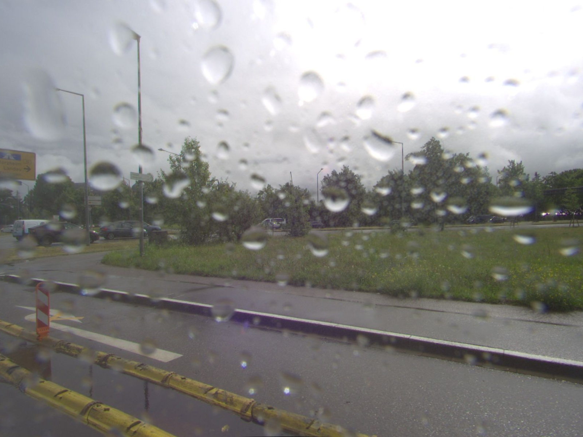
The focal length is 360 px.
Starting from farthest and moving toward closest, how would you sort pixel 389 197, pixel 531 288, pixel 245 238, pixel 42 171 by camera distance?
pixel 389 197
pixel 245 238
pixel 42 171
pixel 531 288

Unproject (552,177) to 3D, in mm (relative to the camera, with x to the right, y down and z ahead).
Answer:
(57109, -8670, 79757)

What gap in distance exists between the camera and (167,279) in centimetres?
900

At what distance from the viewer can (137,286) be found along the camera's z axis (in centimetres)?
823

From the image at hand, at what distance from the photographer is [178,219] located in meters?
18.9

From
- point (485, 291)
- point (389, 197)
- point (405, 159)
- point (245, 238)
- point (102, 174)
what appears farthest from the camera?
point (389, 197)

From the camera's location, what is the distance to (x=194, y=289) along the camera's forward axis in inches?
304

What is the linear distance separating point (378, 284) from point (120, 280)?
6309 mm

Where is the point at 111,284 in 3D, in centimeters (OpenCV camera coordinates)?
(-428, 152, 840)

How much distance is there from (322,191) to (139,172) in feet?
176

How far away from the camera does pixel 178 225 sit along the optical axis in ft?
64.1

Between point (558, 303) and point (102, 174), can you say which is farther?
point (102, 174)

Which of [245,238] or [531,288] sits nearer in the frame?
[531,288]

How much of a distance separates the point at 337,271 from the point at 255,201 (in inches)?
579

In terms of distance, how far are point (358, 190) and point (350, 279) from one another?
61.1 metres

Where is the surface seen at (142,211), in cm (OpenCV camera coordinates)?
(-2831, -126, 6736)

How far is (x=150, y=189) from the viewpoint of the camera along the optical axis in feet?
209

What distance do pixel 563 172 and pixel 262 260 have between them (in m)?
91.2

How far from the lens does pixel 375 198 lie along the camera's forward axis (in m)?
79.8

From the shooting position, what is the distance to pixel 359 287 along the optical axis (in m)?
7.18

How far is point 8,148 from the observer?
45.1 ft

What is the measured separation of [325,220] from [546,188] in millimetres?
51927

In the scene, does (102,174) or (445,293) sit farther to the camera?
(102,174)
